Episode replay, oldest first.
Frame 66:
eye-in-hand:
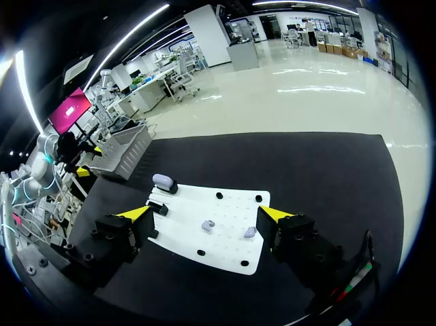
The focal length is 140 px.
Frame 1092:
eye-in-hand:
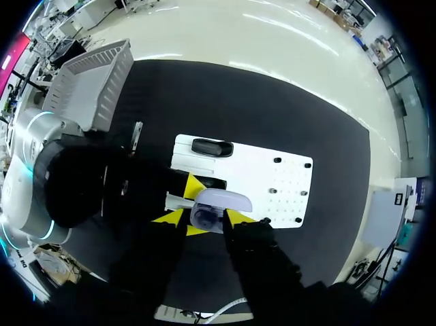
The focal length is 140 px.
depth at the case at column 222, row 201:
105mm
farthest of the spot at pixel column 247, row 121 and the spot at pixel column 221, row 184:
The spot at pixel column 247, row 121
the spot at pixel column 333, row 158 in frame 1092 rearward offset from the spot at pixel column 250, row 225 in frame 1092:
188mm
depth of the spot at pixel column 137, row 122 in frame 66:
3033mm
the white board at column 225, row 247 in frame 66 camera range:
215mm
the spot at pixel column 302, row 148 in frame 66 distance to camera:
290mm
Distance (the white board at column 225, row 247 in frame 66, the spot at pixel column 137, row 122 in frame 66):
3461mm
